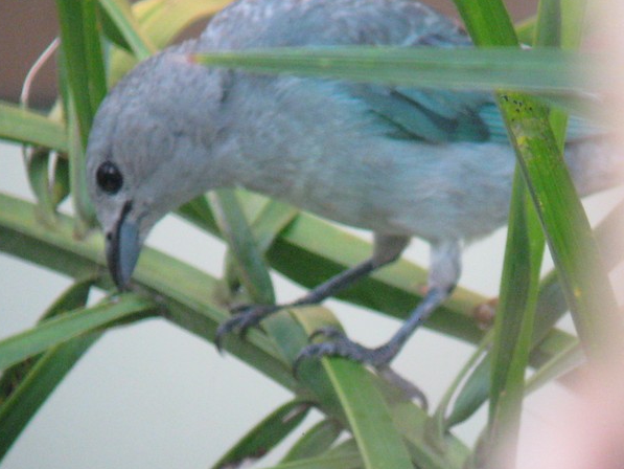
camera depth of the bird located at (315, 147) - 317 millimeters
